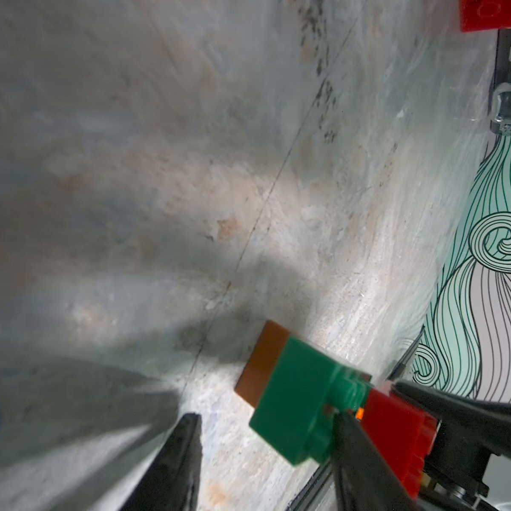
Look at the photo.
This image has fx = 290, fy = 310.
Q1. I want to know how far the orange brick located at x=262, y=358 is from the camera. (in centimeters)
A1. 11.8 cm

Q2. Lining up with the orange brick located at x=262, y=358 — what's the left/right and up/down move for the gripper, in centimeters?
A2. 0.1 cm left / 0.1 cm up

